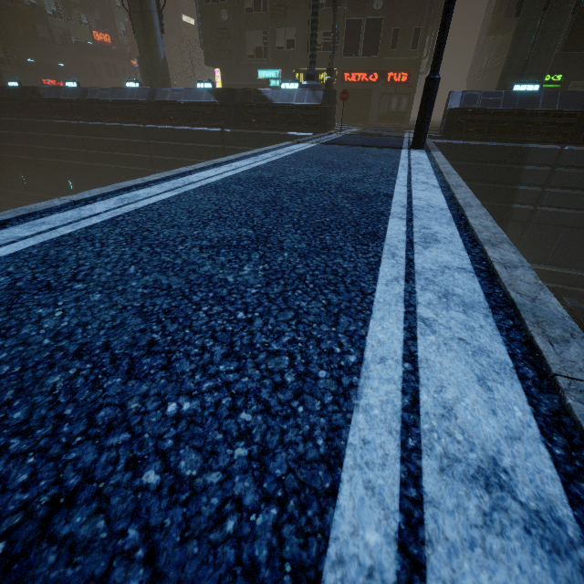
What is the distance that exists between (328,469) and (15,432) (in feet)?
3.71

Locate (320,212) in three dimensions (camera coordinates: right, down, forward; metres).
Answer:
(0.34, -0.93, 3.42)

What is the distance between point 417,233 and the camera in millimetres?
2900

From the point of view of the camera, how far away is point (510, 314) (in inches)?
70.7

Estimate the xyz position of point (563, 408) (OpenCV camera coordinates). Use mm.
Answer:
(1134, 486, 1220)

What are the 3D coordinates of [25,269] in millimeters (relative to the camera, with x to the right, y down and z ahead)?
(-1901, -159, 2080)

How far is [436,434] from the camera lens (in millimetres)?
1089

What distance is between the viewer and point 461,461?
101cm

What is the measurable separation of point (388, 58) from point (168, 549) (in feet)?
97.0

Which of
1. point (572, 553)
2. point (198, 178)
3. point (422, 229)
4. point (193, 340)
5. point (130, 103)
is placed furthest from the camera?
point (130, 103)

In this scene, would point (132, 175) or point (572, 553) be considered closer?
point (572, 553)

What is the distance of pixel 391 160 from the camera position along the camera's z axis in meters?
7.20

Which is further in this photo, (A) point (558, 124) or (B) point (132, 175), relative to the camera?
(B) point (132, 175)

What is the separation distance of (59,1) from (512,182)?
59990mm

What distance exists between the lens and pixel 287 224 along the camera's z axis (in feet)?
9.89

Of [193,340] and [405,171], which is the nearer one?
[193,340]

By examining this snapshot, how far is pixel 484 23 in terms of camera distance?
121 feet

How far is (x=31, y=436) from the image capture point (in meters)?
1.05

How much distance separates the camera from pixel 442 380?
4.29 ft

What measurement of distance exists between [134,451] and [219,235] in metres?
2.02

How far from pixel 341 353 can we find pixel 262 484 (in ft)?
2.26

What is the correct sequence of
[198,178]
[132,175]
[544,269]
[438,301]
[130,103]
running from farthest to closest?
[132,175] > [130,103] > [544,269] > [198,178] > [438,301]

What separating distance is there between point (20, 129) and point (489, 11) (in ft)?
170
